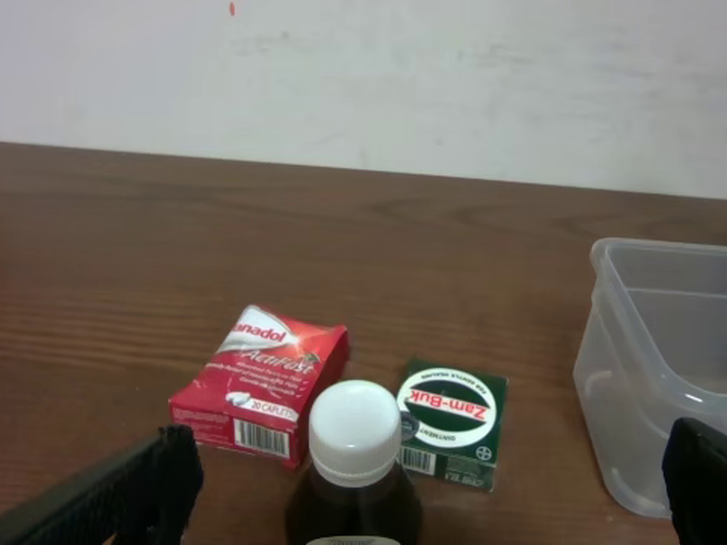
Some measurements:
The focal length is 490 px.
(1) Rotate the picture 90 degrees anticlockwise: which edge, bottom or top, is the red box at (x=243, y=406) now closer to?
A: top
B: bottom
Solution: B
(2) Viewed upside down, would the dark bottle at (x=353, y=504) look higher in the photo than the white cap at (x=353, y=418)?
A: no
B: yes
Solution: B
